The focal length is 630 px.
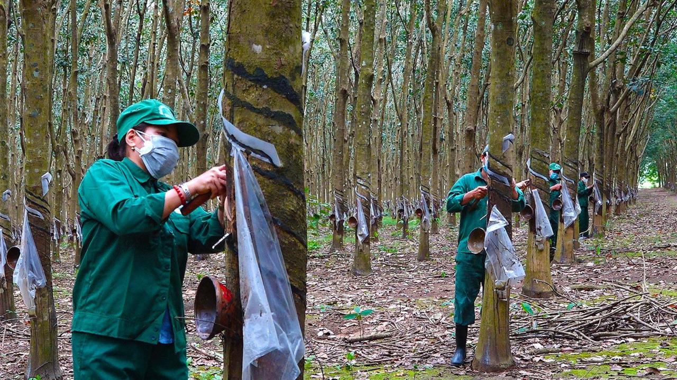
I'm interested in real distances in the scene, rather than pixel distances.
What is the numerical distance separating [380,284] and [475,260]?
14.3 ft

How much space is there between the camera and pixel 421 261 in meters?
11.3

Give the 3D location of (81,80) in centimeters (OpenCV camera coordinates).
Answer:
(-796, -339, 1936)

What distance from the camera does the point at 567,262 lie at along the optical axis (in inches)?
389

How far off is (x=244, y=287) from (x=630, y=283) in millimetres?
7460

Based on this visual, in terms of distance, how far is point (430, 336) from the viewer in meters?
5.96

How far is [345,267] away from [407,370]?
6.04 metres

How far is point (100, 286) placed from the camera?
2.43 m

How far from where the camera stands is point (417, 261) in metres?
11.4

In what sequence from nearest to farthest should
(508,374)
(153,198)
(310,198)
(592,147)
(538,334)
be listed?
(153,198)
(508,374)
(538,334)
(310,198)
(592,147)

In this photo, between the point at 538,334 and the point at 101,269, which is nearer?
the point at 101,269

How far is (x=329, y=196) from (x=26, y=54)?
21.9 m

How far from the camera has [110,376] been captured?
2.40m

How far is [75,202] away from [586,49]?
1163 centimetres

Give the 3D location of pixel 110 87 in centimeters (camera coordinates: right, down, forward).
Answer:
(-352, -158, 966)

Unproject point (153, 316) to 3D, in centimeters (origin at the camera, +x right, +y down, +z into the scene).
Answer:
(-73, 50, 248)

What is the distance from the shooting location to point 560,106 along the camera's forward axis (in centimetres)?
1351

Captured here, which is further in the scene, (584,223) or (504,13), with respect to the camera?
(584,223)

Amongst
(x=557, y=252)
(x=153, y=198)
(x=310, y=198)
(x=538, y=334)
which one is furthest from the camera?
(x=310, y=198)

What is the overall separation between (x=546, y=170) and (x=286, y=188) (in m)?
5.39

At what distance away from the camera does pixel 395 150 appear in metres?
33.4

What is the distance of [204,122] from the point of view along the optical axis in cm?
1095

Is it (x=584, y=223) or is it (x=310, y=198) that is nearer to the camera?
(x=584, y=223)
